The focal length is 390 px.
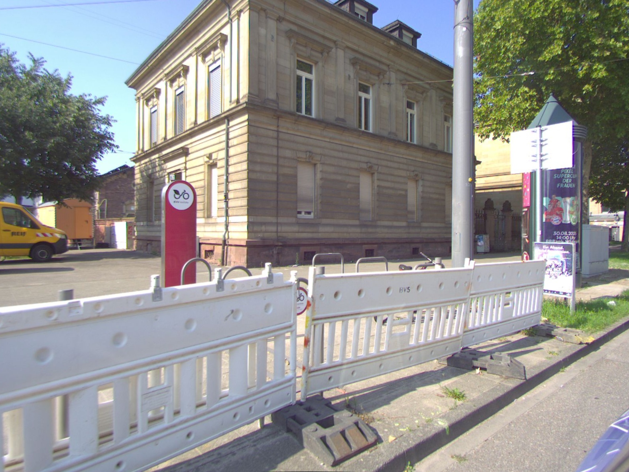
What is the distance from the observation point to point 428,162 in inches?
790

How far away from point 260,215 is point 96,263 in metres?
6.61

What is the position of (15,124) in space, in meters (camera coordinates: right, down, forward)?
(-12.63, -4.55, 16.32)

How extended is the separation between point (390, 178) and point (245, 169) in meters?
7.60

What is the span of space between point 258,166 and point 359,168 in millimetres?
5034

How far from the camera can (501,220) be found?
2617cm

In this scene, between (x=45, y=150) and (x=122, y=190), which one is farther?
(x=122, y=190)

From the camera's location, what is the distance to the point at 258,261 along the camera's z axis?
1343 centimetres

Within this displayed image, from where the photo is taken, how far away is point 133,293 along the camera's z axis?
7.84m

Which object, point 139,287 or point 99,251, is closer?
point 139,287

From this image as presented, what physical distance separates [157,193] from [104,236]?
8.14m

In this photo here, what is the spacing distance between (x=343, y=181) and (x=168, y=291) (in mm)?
11123

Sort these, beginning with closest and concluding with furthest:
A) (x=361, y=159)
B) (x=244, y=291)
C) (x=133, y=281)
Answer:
(x=244, y=291), (x=133, y=281), (x=361, y=159)

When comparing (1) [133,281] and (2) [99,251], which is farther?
(2) [99,251]

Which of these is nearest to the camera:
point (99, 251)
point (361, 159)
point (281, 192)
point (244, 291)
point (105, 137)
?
point (244, 291)

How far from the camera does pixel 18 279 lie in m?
10.2

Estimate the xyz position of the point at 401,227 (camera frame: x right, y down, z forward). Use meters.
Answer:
(4.17, -0.38, 18.73)

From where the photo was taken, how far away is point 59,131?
54.5 feet

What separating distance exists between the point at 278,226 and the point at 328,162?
349 centimetres

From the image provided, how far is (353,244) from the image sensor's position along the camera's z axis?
16.5 m

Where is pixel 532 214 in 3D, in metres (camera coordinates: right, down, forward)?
(6.30, -0.60, 11.38)

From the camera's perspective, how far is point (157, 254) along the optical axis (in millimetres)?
19163

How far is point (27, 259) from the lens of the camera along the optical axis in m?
15.8
